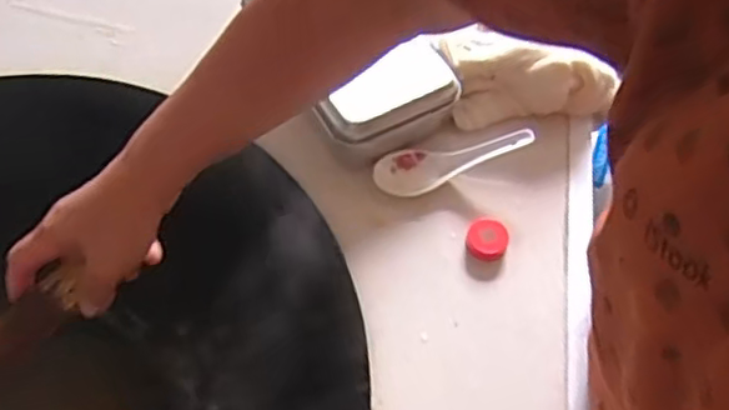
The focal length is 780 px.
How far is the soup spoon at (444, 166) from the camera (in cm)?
61.8
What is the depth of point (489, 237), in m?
0.59
